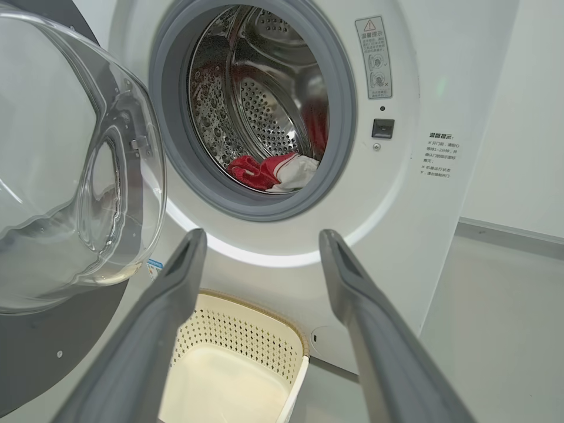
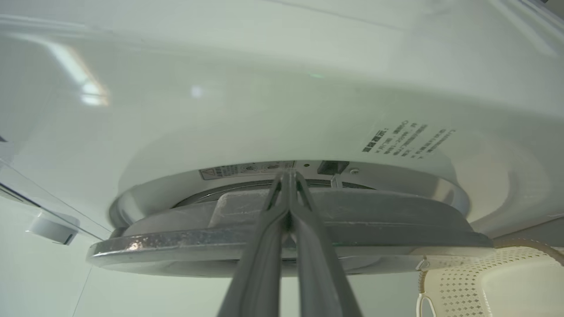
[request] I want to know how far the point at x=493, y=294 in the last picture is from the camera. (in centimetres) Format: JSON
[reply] {"estimate_cm": 39.0}
